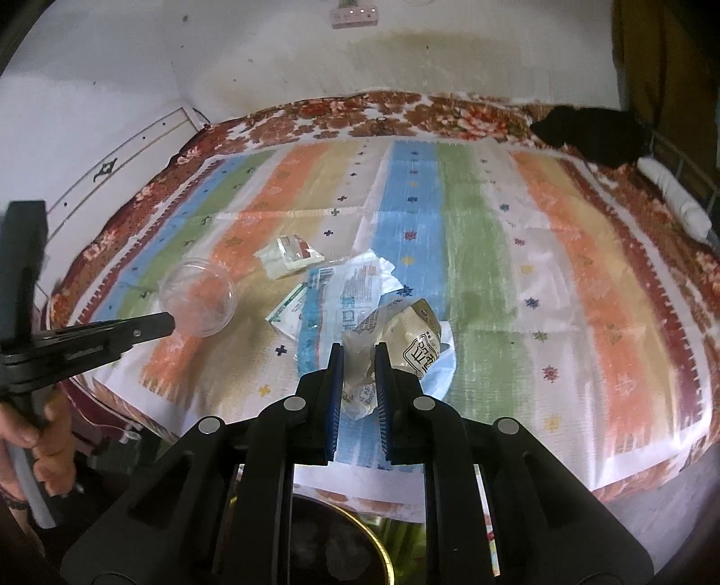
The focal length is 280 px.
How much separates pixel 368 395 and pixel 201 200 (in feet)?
2.568

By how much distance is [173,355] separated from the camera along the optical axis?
34.5 cm

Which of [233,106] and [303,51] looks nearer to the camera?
[303,51]

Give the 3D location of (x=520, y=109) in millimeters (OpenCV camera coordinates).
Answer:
(643, -692, 783)

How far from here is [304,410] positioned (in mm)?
76

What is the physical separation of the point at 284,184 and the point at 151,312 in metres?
0.431

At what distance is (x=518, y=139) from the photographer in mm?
710

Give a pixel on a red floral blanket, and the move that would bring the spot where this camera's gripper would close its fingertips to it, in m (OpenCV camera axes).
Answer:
(373,112), offset (0.060, -0.684, 0.768)

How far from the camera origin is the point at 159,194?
0.781m

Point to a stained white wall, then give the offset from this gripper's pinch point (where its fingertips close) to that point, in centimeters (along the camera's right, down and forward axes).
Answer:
[405,49], offset (18.7, -96.3, 65.4)

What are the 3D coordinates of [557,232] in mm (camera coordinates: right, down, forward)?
(377, -98, 416)

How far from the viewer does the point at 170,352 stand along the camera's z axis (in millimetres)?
349

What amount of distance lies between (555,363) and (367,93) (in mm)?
1150

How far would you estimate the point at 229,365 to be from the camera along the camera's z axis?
1.069 ft

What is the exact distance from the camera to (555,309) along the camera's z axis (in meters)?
0.319

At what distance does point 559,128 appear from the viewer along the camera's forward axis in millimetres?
704

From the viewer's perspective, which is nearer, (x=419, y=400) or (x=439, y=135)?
(x=419, y=400)

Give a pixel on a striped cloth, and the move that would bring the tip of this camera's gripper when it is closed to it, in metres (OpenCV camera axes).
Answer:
(468, 251), offset (0.175, -0.089, 0.284)

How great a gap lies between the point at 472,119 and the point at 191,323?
100.4 centimetres

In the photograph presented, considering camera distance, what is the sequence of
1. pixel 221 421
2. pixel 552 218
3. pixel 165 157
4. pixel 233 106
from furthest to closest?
pixel 233 106 > pixel 165 157 > pixel 552 218 > pixel 221 421
